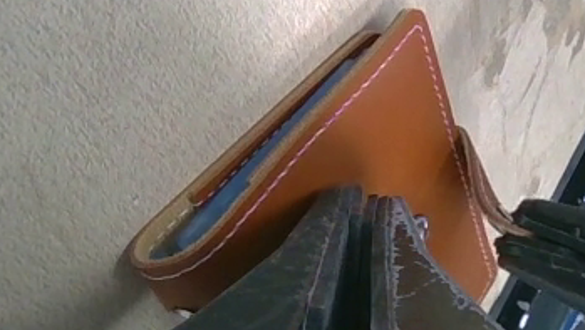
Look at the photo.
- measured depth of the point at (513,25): 9 inches
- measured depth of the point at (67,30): 4 inches
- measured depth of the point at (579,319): 15 inches
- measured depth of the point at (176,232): 5 inches
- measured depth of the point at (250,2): 5 inches
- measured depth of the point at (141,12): 5 inches
